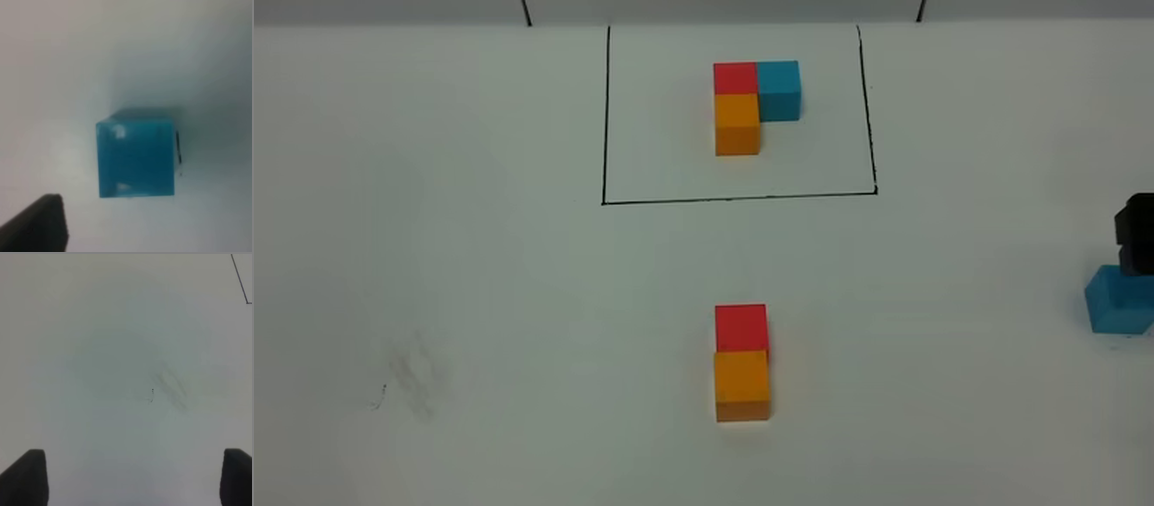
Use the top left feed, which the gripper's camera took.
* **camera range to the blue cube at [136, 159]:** 161mm
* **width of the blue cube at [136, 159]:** 38mm
